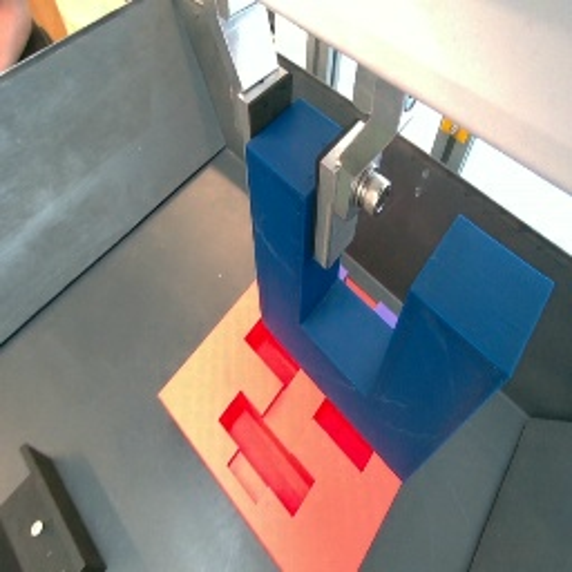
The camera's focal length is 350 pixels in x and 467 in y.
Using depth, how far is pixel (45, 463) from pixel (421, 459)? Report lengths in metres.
Estimated: 0.394 metres.

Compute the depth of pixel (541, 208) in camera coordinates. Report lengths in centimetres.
Maybe 40.9 centimetres.

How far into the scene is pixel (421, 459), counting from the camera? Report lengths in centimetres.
14.7 centimetres or so.

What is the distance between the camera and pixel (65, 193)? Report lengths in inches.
It's about 19.2 inches away.

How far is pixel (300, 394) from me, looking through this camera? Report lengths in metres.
About 0.381 metres.

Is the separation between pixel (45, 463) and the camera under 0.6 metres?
Yes

